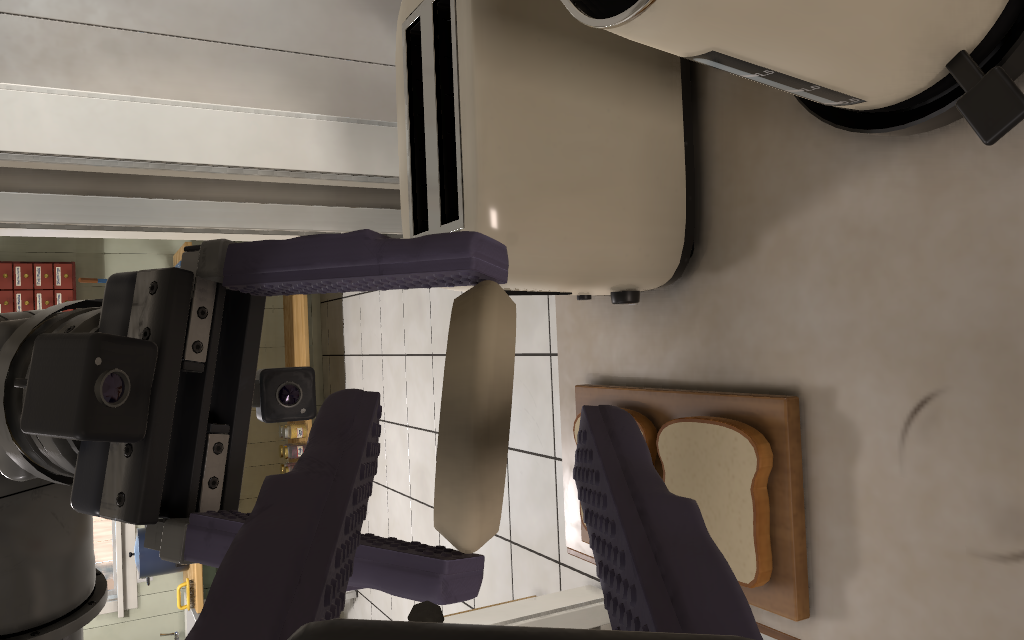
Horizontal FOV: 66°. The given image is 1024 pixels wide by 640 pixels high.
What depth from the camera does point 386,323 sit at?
3.911 metres

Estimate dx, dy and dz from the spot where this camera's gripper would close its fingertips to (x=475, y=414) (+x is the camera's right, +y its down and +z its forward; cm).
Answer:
(-0.1, -0.3, 0.5)

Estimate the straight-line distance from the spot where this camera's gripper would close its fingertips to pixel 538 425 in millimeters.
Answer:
2469

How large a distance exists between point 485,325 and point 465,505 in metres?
0.041

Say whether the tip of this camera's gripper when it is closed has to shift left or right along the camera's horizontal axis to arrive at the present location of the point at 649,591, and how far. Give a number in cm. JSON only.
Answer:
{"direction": "right", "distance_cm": 2.6}

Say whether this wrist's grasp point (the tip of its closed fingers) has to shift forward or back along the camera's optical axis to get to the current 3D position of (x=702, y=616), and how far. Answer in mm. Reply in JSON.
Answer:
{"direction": "back", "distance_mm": 66}

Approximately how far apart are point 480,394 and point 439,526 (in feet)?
0.128

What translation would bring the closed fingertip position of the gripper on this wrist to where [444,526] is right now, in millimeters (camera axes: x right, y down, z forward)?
(-9, 25, 20)

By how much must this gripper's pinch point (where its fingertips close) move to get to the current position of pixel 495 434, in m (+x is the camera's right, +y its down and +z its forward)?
(0.003, 0.001, 0.008)

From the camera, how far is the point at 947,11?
0.368m

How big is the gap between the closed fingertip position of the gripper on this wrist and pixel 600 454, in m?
0.033

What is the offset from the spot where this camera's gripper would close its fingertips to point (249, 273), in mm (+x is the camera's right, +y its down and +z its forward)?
(-75, -39, 79)

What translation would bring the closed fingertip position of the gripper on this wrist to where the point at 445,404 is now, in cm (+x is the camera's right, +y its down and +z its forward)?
(-0.8, -0.5, 1.0)

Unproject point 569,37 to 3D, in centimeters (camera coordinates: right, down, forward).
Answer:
(4.1, -20.1, 55.9)

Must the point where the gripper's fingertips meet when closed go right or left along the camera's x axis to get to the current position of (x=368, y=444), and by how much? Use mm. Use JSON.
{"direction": "left", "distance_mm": 19}

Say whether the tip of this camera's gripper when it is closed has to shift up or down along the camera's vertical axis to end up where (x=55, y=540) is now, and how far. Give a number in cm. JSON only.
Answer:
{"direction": "down", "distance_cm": 7.0}

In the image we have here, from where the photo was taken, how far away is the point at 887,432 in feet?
1.557

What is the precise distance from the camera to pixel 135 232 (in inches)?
67.50

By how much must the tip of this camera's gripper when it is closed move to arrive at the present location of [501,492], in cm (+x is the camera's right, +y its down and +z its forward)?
(0.5, 1.6, 1.4)
